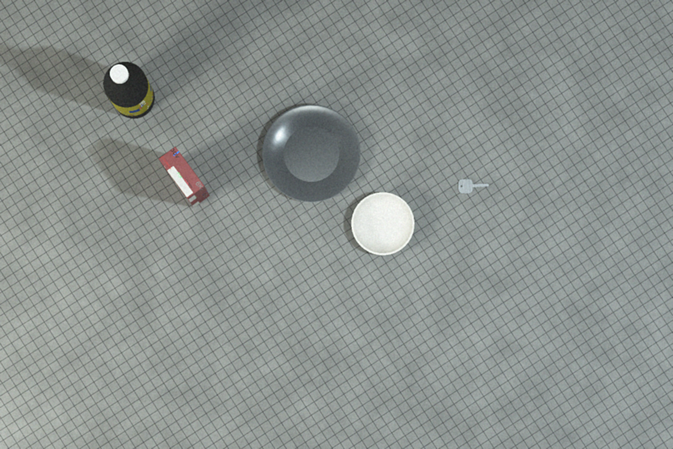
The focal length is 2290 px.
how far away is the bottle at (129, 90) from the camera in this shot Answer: It's about 3.94 m away.
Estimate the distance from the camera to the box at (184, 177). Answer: About 3.98 m.
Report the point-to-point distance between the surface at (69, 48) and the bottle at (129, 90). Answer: 0.28 m or so.
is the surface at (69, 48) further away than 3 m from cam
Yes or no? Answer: yes
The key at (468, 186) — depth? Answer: Roughly 4.15 m from the viewpoint.
